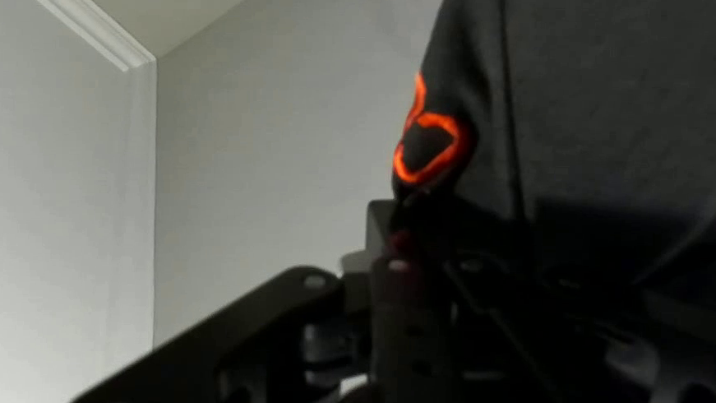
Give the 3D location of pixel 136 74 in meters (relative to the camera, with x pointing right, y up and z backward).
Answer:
(-0.516, 0.297, -1.355)

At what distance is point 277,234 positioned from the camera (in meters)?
0.984

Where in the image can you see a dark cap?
(630, 55)

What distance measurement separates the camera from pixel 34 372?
32.25 inches

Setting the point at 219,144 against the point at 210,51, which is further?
the point at 210,51

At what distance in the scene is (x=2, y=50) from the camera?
40.51 inches

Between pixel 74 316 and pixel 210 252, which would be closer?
pixel 74 316

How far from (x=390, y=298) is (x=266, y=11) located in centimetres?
129.1

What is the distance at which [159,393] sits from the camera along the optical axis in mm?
88

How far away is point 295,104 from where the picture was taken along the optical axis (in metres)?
1.115

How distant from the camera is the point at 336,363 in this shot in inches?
4.96

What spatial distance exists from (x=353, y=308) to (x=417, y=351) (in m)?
0.031

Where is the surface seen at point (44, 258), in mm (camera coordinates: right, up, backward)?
(-500, -92, -920)

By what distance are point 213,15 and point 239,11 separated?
68 mm

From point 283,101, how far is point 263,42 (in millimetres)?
200

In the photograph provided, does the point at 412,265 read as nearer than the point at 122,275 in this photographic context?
Yes

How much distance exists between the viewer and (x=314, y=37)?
1182 mm

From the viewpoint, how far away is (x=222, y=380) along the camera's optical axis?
9.4cm
